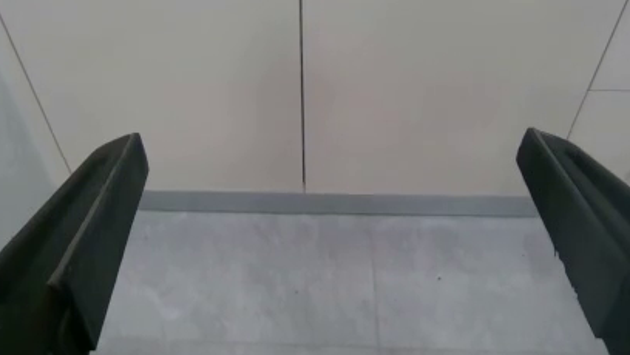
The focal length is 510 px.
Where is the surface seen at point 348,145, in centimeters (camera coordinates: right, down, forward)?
(5.4, -5.3, 84.4)

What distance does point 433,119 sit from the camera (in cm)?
80.1

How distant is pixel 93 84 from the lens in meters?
0.746

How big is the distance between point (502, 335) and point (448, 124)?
14.67 inches

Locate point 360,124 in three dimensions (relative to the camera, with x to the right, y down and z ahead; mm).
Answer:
(72, -86, 810)

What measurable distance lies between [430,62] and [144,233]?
2.092ft

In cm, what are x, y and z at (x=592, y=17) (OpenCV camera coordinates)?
(36.9, -21.3, 67.3)

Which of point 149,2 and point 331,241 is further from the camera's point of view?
point 331,241

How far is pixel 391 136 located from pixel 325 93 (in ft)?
0.465

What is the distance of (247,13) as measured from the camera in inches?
26.31

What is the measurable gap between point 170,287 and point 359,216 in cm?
39.0

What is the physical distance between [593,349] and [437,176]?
38.3cm

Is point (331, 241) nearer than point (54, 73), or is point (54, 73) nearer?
point (54, 73)

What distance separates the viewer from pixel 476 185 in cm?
91.2

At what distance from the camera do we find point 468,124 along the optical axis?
806 mm

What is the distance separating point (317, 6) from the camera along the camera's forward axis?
2.171 ft

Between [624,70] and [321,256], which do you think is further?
[321,256]

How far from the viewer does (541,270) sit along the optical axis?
0.943m

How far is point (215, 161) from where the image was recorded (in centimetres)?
86.7

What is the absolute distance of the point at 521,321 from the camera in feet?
2.880

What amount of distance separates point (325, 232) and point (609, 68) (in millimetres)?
556
